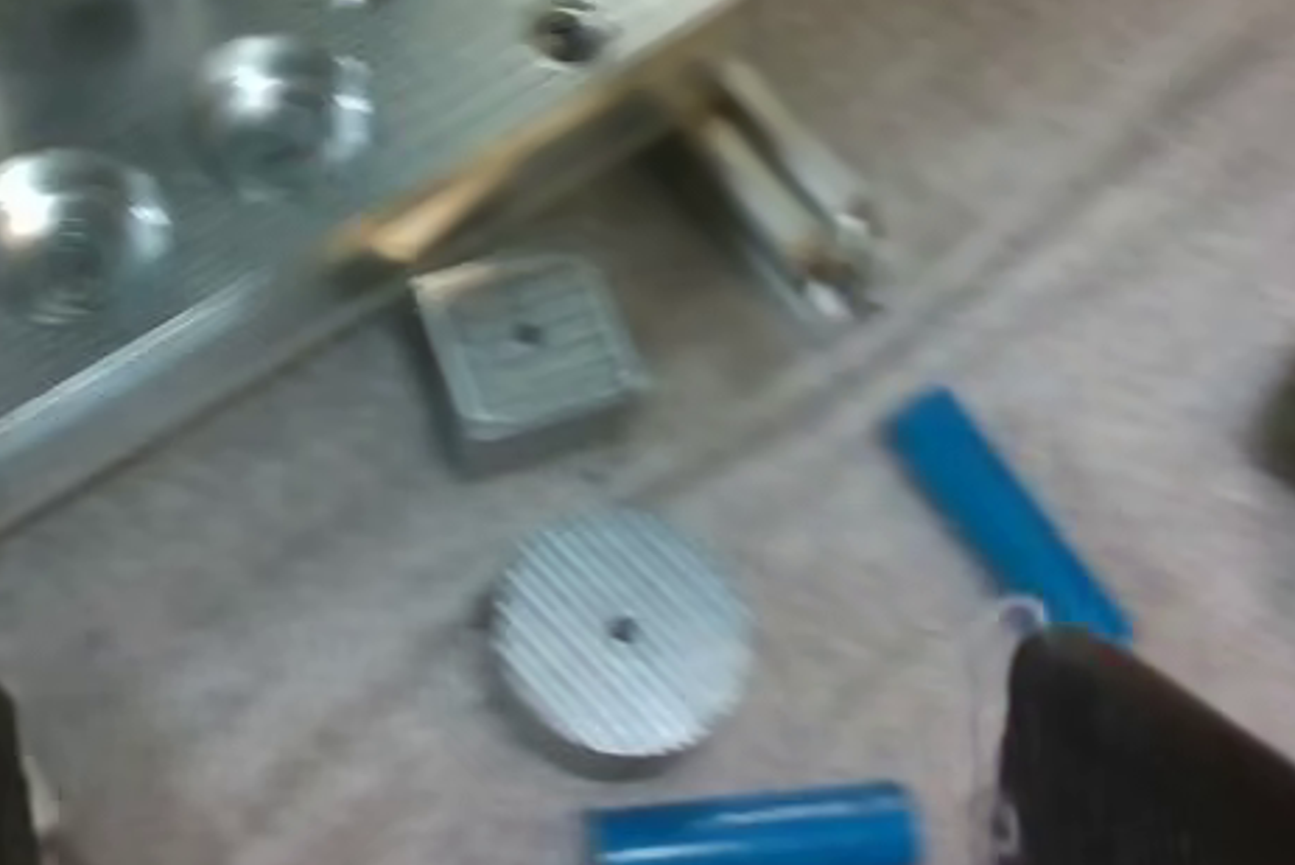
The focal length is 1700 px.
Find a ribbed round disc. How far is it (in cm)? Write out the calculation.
Position in the image: (619, 625)
Edge pixels: (562, 525), (675, 753)
Apparent size = √((675 − 562)² + (753 − 525)²) = 254 px
Physical size ≈ 4.9 cm
Distance = focal length × physical size / apparent size = 1700 × 4.9 / 254 = 32.8 cm
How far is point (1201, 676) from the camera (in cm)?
37.2
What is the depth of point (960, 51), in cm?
44.4
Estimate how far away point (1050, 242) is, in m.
0.42
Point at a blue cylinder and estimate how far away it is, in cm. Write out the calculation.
Position in the image: (949, 454)
Edge pixels: (977, 556), (1039, 508)
Apparent size = √((1039 − 977)² + (556 − 508)²) = 78 px
Physical size ≈ 1.7 cm
Distance = focal length × physical size / apparent size = 1700 × 1.7 / 78 = 37.1 cm
